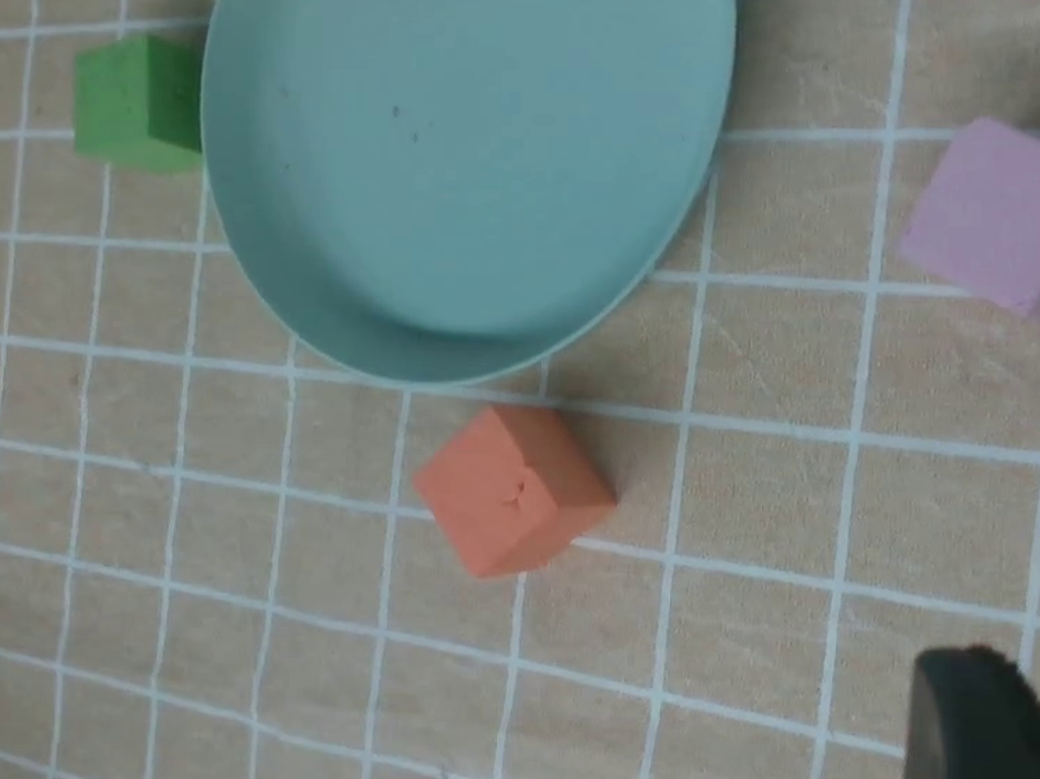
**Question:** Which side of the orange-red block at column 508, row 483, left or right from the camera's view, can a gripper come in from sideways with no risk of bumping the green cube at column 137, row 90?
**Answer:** Right

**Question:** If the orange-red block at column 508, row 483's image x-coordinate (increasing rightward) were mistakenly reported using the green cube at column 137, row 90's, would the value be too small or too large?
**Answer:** Too small

